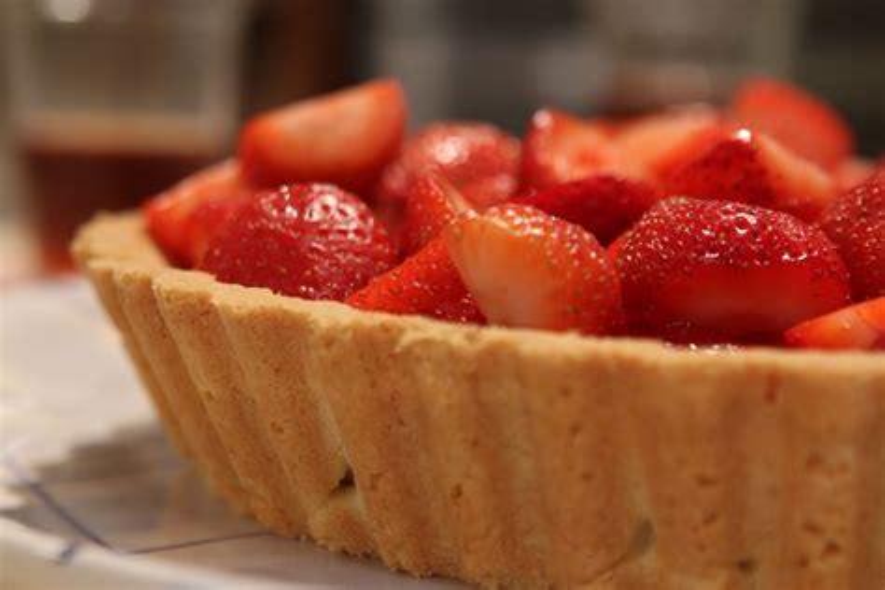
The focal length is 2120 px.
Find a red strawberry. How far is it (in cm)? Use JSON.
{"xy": [729, 269], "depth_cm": 28.7}
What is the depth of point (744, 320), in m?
0.287
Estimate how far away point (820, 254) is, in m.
0.290
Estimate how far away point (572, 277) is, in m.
0.283
